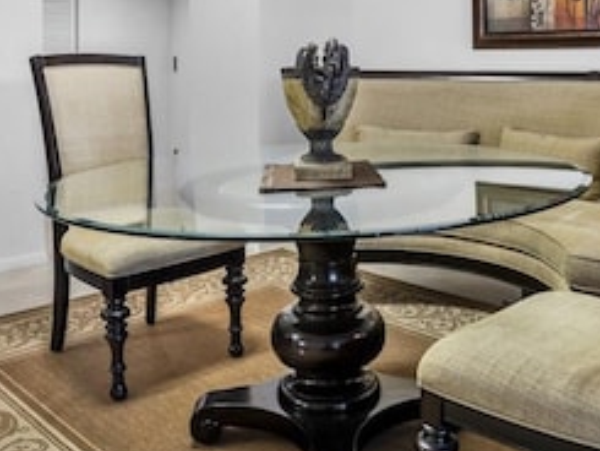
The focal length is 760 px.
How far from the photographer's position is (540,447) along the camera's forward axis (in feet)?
4.89

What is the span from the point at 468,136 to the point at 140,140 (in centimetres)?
161

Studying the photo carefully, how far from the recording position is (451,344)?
5.49 feet

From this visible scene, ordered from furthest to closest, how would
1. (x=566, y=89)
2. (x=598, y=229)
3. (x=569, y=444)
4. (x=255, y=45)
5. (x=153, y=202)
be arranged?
(x=255, y=45)
(x=566, y=89)
(x=598, y=229)
(x=153, y=202)
(x=569, y=444)

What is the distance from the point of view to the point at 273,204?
2018 millimetres

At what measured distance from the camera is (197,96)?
4.90 metres

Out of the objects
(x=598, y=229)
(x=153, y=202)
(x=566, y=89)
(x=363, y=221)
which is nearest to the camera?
(x=363, y=221)

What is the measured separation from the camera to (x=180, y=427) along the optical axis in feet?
8.07

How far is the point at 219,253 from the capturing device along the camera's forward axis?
280 centimetres

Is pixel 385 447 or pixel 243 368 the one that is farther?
pixel 243 368

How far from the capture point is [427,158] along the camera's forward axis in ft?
9.26

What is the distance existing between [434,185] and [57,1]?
4518mm

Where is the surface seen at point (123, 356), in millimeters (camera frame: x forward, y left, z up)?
(2877, 611, -445)

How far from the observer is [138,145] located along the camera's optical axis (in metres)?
3.30

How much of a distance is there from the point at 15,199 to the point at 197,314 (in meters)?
1.51

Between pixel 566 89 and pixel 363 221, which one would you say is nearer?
pixel 363 221

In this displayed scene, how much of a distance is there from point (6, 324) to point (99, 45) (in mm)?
3211

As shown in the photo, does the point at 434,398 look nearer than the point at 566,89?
Yes

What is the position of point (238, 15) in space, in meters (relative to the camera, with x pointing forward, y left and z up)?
(4.47, 0.36, 1.26)

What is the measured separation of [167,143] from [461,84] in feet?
10.7

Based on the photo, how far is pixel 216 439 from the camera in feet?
7.76

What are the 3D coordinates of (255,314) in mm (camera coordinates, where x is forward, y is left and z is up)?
(3448, 178, -372)

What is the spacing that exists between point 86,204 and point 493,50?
2723 mm
